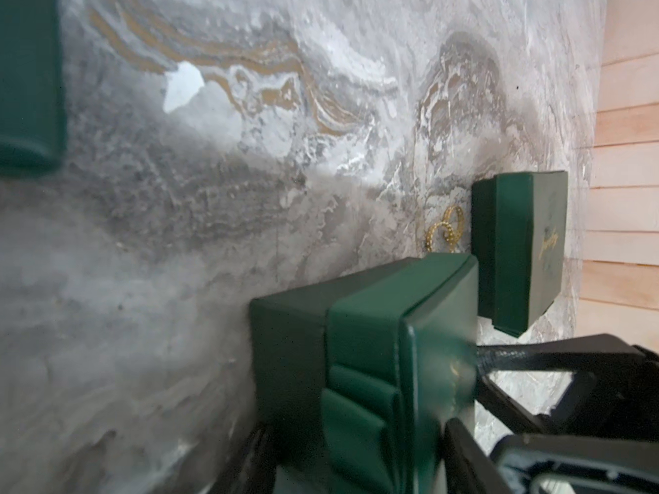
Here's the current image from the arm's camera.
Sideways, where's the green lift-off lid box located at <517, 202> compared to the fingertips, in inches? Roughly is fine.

Should be 3 inches to the right.

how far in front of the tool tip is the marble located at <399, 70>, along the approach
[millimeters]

I'd say 92 millimeters.

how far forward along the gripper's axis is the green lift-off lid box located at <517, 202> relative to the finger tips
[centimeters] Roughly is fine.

Roughly 11 centimeters ahead of the tips.

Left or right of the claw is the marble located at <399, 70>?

Going by the photo, right.

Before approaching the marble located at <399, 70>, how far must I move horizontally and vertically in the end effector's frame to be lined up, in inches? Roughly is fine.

The gripper should go 1 inch to the right and 3 inches up.

